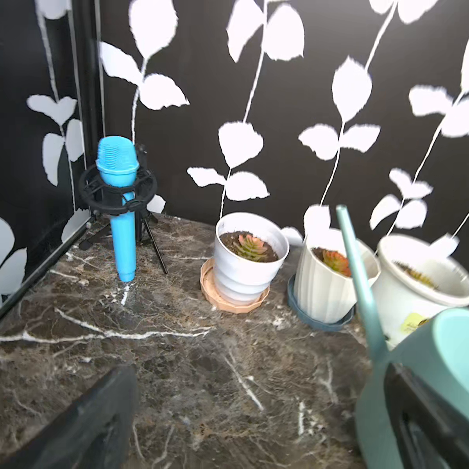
Prompt: How far sideways must you move the gripper to be aligned with the teal plastic watering can? Round it. Reply in plain English.
Response: Estimate: 16 centimetres to the right.

Prompt: How much space is there between your fingertips and the wide white pot at (x=244, y=277)? Round it. Reply in plain English.
Response: About 32 centimetres.

Prompt: Please report the distance between the lens and the teal plastic watering can. Round it. Reply in plain English.
Response: The depth is 21 centimetres.

